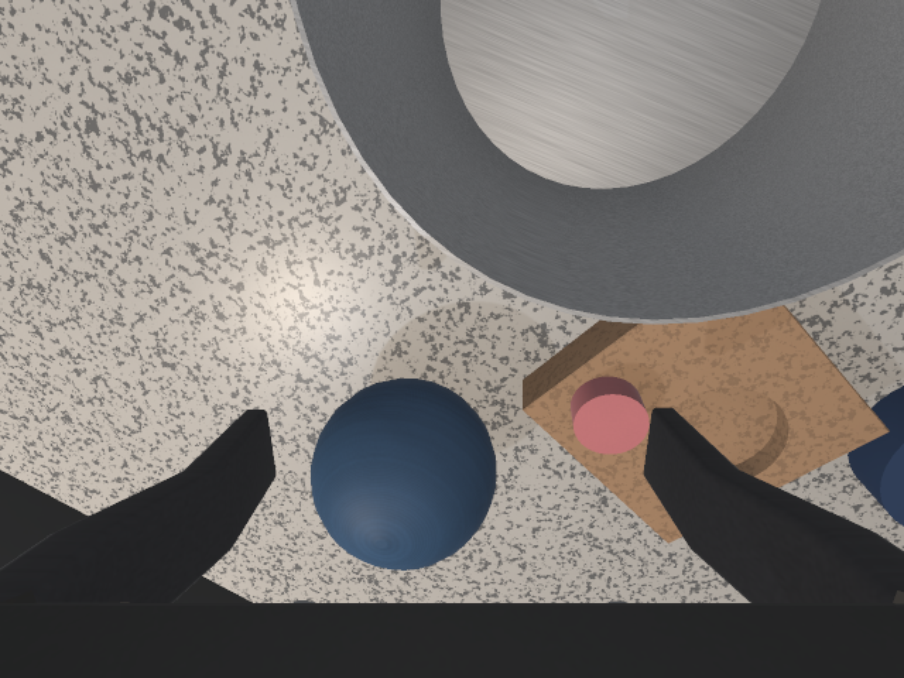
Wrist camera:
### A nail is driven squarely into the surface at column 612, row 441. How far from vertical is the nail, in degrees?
0

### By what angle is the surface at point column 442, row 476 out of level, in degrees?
50

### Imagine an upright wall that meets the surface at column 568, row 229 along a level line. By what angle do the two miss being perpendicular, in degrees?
78

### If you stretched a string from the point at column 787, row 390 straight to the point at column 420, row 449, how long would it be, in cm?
12.0

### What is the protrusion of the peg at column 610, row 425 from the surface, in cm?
1.1

